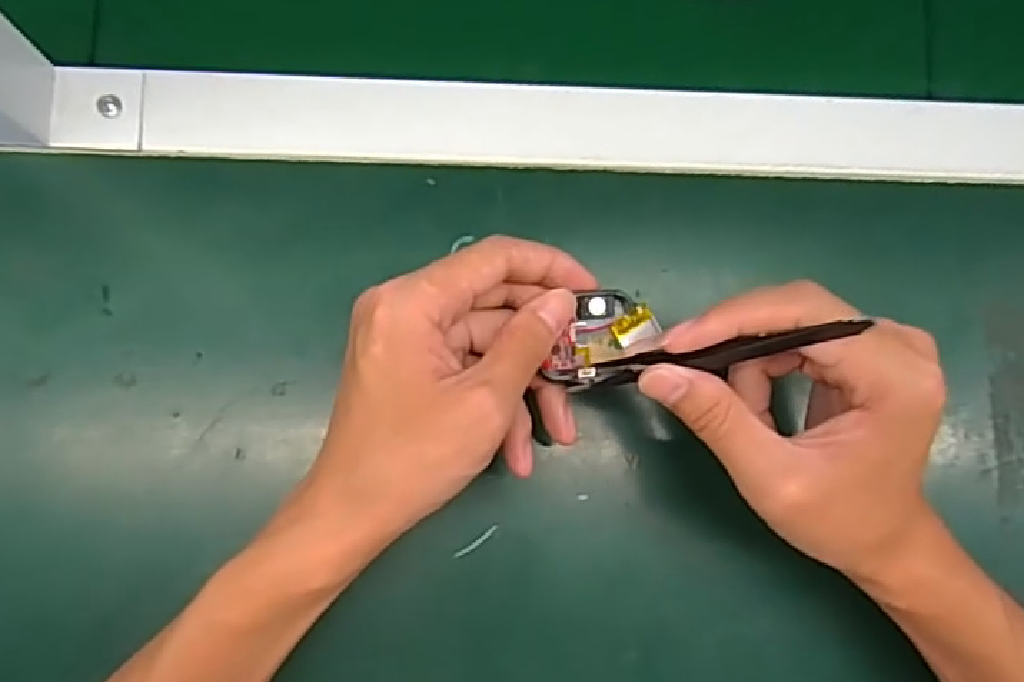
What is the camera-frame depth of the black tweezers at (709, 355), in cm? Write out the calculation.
Edges: (578, 375), (870, 328)
Real size across the view: about 10.8 cm
Apparent size = sqrt((870 - 578)^2 + (375 - 328)^2) = 296 px
Focal length: about 800 px
Depth = focal length * real size / apparent size = 800 * 10.8 / 296 = 29.2 cm
